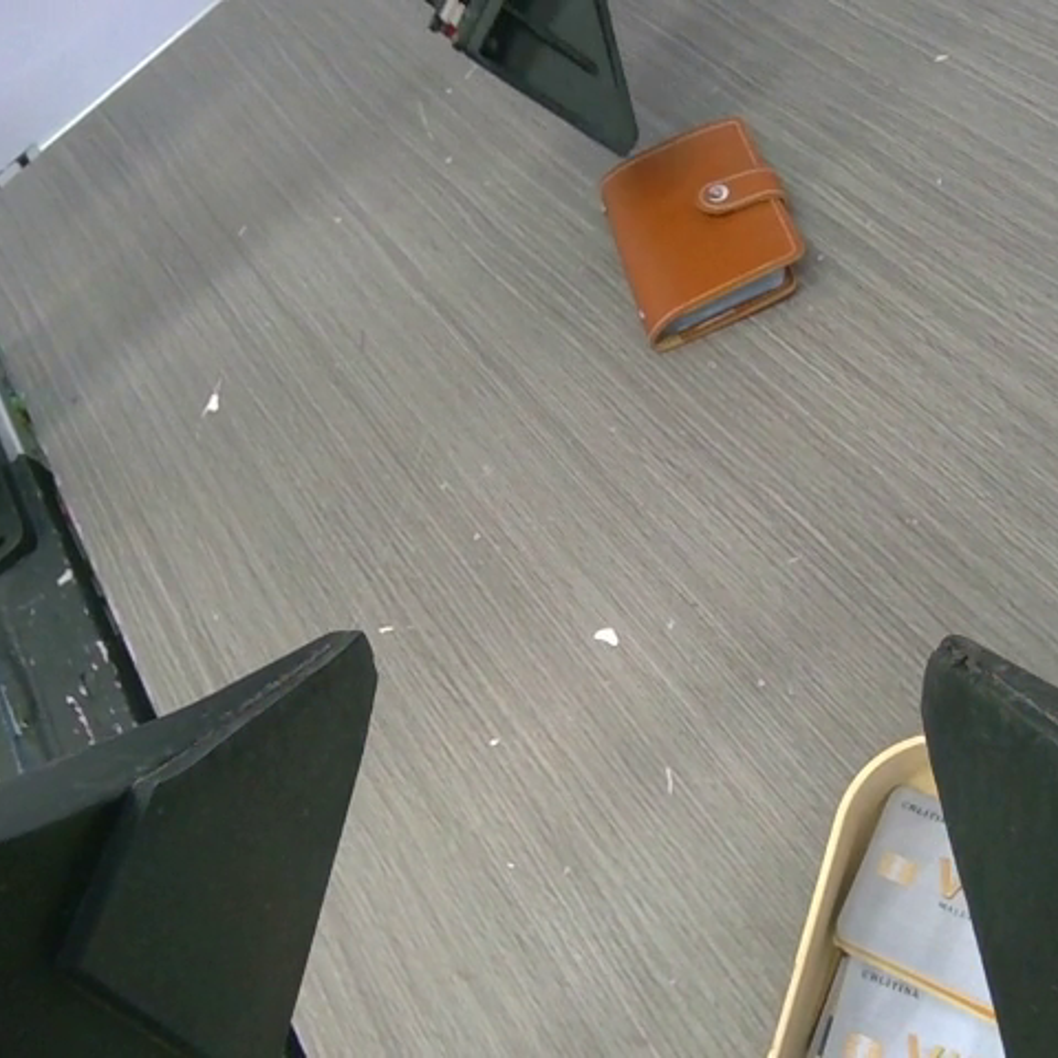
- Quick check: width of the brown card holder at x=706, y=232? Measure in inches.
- 3.1 inches.
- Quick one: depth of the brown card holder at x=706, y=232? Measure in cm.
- 43.1 centimetres.
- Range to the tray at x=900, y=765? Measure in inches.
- 12.3 inches.
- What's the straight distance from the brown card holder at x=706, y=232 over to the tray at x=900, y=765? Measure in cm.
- 25.1 centimetres.
